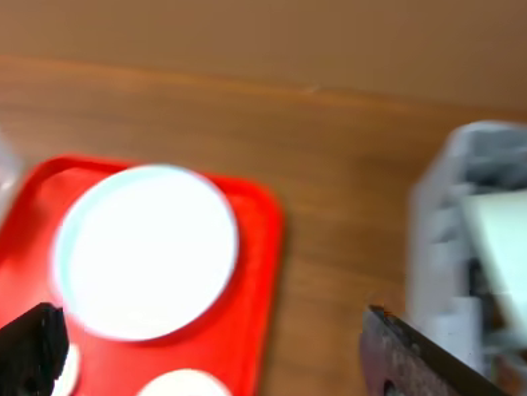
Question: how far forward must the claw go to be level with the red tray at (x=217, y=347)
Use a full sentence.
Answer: Moving straight along its axis, the tool tip reaches the level of the red tray at (x=217, y=347) after 8.7in.

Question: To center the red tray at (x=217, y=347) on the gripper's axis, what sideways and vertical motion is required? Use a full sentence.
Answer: The alignment correction needed for the red tray at (x=217, y=347) in gripper coordinates is 0.3in to the right and 9.6in down.

